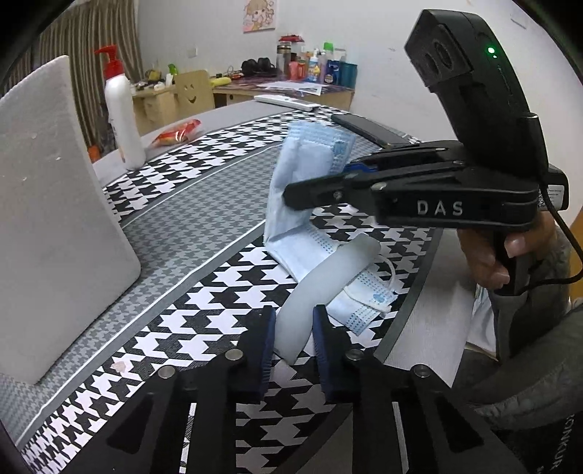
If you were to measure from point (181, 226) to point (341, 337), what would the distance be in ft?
0.417

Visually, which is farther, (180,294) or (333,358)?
(180,294)

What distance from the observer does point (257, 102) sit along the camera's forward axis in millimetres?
405

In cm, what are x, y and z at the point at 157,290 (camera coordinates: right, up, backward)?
(-7.8, -2.1, -11.2)

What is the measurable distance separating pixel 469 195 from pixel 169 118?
157.4 cm

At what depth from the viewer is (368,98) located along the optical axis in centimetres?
77.1

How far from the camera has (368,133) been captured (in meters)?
0.274

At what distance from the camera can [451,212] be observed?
73mm

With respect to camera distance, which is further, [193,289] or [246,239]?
[246,239]

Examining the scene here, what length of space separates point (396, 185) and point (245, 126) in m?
0.281

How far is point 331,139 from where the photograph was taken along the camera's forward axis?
0.120m

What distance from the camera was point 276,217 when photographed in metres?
0.143

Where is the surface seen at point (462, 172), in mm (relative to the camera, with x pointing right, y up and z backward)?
(76, 36, -74)

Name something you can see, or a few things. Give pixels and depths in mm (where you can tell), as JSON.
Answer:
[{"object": "houndstooth cloth", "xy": [204, 291], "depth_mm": 115}, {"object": "pale translucent strip", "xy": [320, 288]}]

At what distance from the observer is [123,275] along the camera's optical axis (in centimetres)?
10.4

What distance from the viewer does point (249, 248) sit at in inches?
5.42

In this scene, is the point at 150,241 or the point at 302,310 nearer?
the point at 302,310

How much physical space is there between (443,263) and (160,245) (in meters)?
0.202
